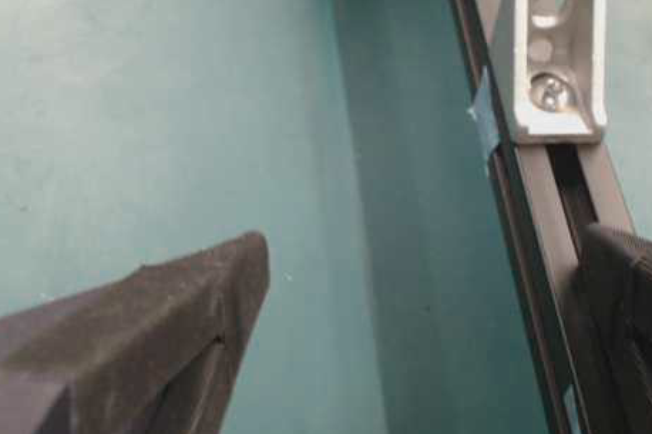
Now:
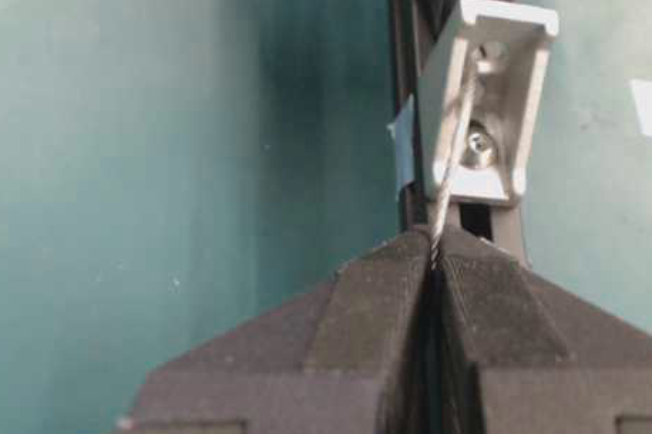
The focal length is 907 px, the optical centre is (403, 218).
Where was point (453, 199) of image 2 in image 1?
[539, 140]
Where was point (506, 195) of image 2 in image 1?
[589, 130]
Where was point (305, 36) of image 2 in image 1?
[380, 62]
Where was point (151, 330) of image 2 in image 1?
[270, 321]
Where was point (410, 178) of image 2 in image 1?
[496, 141]
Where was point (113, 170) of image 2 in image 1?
[219, 189]
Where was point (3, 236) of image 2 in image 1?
[126, 255]
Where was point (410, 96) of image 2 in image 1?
[484, 69]
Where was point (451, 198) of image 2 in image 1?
[537, 139]
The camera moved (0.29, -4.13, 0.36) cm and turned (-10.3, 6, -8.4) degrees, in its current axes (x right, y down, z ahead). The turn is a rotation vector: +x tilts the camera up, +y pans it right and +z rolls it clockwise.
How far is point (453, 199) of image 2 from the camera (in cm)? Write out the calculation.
In image 1: (539, 140)
Lens distortion: small
Without the rotation = (539, 140) rotated by (10.3, -6, 8.4) degrees = (468, -12)
Shift in y = -12 - 199 = -211 px
Pixels from centre = -12 - 218 = -230 px
Depth = (focal length * move down - pixels from centre * move ahead) / shift = (907 * (-4.13) - (-230) * 0.36) / (-211) = (-3745.91 - (-82.8)) / (-211) = -3663.11 / (-211) = 17.4 cm
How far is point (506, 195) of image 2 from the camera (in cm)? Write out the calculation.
In image 1: (589, 130)
Lens distortion: small
Without the rotation = (589, 130) rotated by (10.3, -6, 8.4) degrees = (519, -14)
Shift in y = -14 - 195 = -209 px
Pixels from centre = -14 - 218 = -232 px
Depth = (focal length * move down - pixels from centre * move ahead) / shift = (907 * (-4.13) - (-232) * 0.36) / (-209) = (-3745.91 - (-83.52)) / (-209) = -3662.39 / (-209) = 17.5 cm
